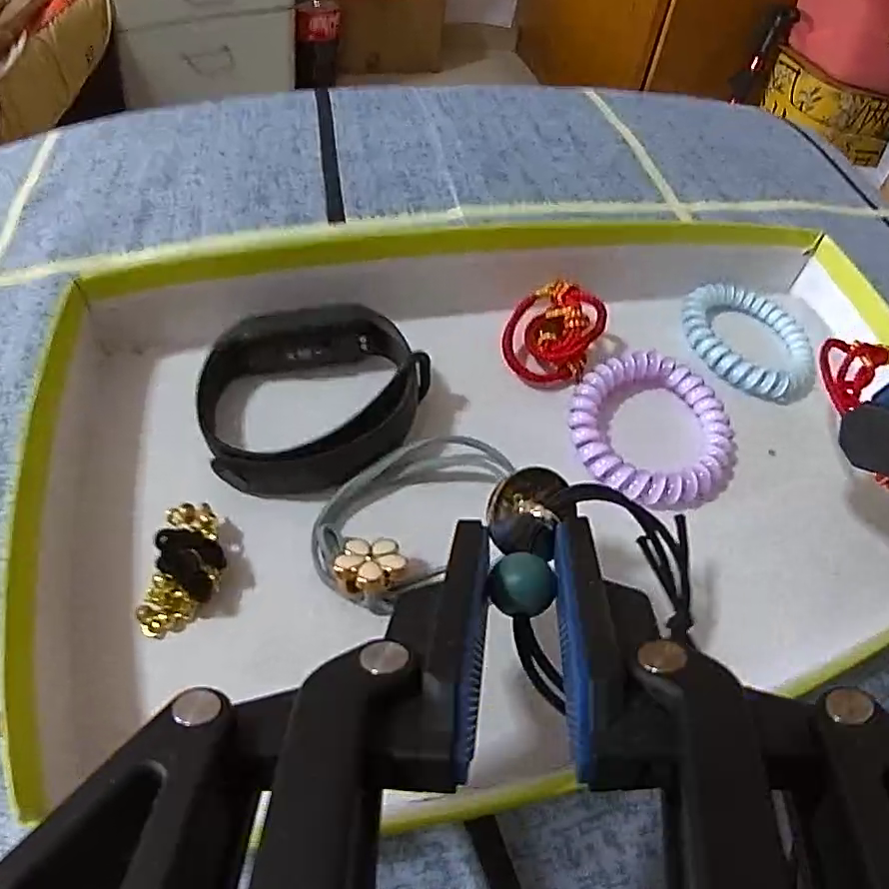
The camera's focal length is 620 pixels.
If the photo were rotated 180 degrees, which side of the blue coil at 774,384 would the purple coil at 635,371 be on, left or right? right
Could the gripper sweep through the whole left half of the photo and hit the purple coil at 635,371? no
